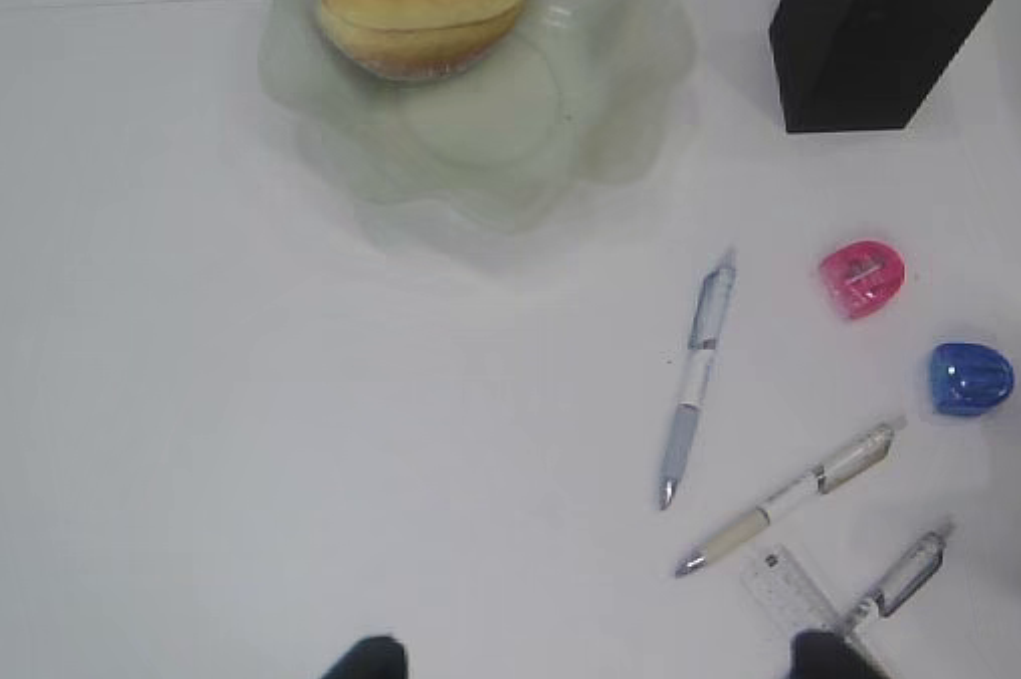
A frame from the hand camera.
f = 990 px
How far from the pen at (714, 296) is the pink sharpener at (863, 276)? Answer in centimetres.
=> Roughly 8.0 centimetres in a straight line.
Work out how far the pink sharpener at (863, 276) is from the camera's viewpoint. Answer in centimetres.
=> It's about 52.5 centimetres away.
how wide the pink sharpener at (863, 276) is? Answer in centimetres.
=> Something like 4.0 centimetres.
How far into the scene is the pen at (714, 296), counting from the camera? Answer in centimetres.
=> Maybe 52.1 centimetres.
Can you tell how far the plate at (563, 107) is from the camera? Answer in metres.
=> It's about 0.550 metres away.
